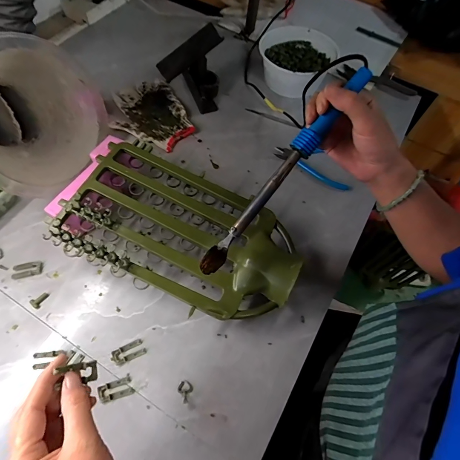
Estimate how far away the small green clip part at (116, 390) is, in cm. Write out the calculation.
Opposite edges: (97, 392), (131, 380)
Physical size ≈ 4.5 cm
Apparent size = √((131 - 97)² + (392 - 380)²) = 36 px
Focal length ≈ 300 px
Distance = focal length · physical size / apparent size = 300 · 4.5 / 36 = 37.5 cm
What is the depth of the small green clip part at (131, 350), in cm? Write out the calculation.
Opposite edges: (110, 358), (142, 343)
Physical size ≈ 4.7 cm
Apparent size = √((142 - 110)² + (358 - 343)²) = 35 px
Distance = focal length · physical size / apparent size = 300 · 4.7 / 35 = 40.3 cm
